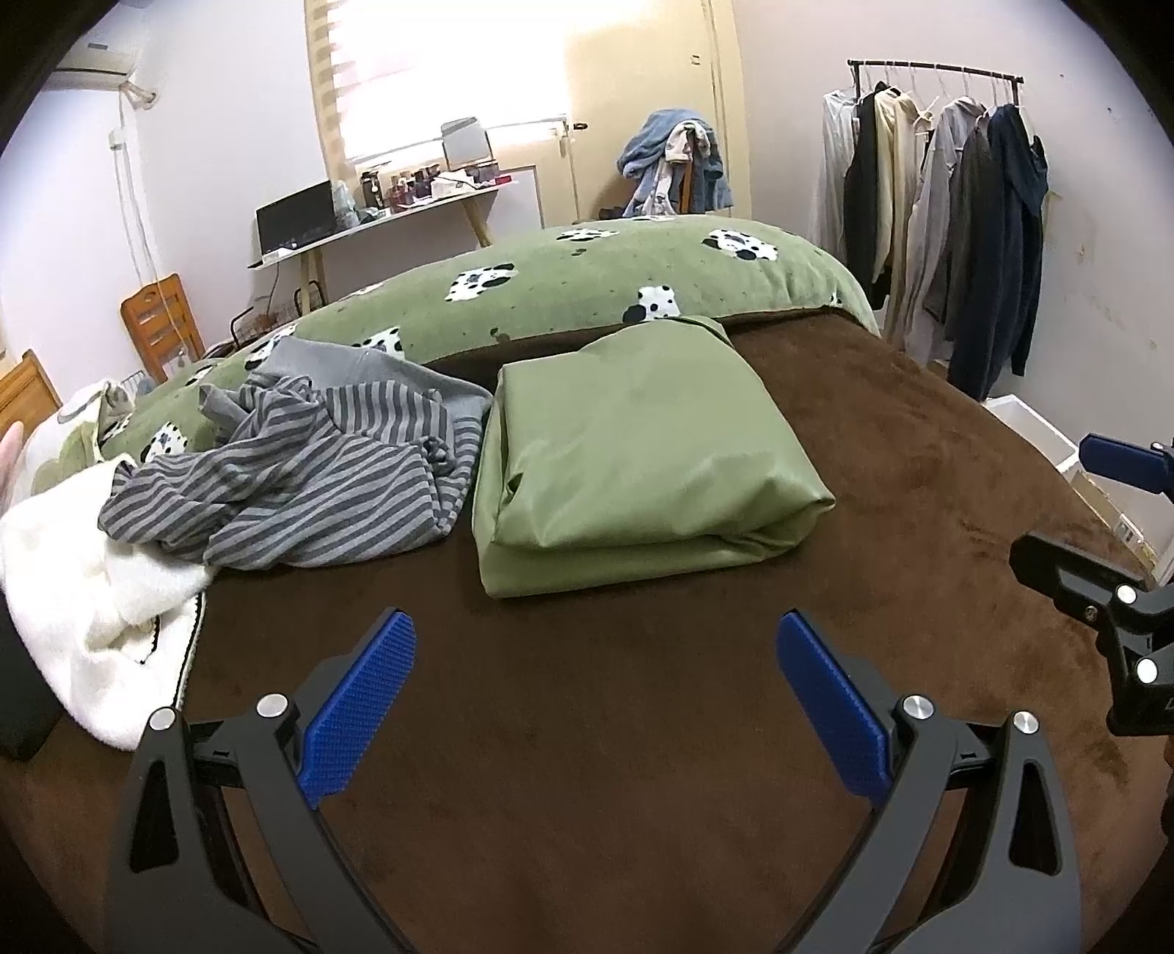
1. Please state whether the folded olive-green garment at (631, 455) is down or up from the brown bed cover at (587, 770) in the image frame.
up
2. Moving the crumpled grey striped garment at (308, 477) toward the folded olive-green garment at (631, 455): is that a move to the left or to the right in this view?
right
3. To be placed on the brown bed cover at (587, 770), does the crumpled grey striped garment at (308, 477) have to go down or up in the frame?
down
4. in the frame, does the crumpled grey striped garment at (308, 477) sit left or right of the brown bed cover at (587, 770)?
left
